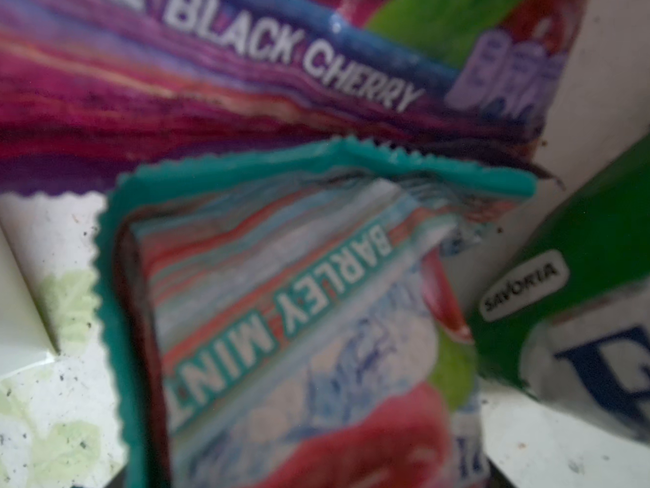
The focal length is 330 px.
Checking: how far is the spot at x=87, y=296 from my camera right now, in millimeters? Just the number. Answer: 126
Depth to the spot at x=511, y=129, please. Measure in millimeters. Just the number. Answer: 70
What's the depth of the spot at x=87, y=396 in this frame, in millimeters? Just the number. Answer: 139
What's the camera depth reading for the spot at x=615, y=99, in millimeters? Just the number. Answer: 83
